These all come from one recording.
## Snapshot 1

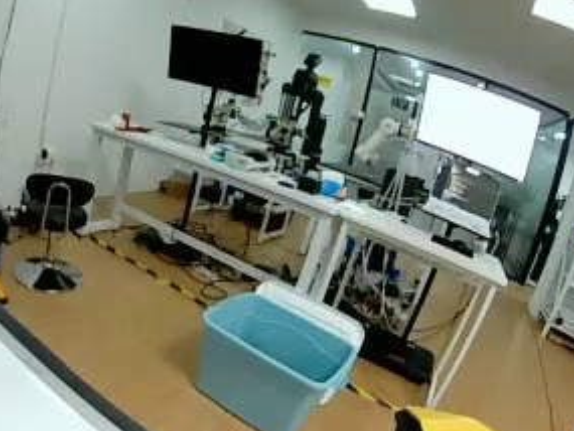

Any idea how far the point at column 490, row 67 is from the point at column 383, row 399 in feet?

Approx. 15.2 ft

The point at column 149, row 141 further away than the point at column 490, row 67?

No

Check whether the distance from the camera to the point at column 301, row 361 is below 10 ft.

Yes

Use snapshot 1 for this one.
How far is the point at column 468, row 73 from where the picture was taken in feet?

Approx. 16.5 ft

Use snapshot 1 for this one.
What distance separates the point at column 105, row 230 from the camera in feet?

Approx. 9.0 ft

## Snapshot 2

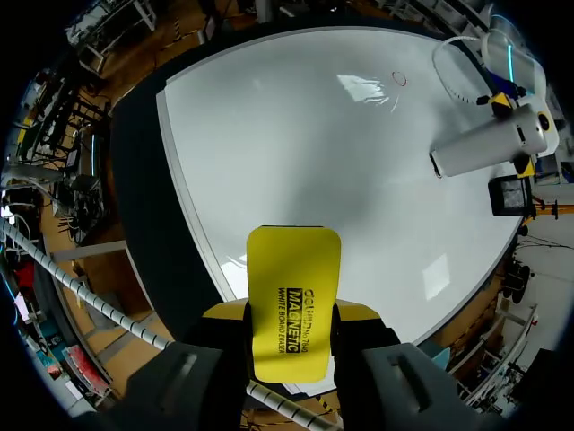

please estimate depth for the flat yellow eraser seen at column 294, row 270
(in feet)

Approx. 0.3 ft

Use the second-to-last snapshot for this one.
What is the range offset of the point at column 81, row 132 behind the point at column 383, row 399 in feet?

Approx. 3.4 ft

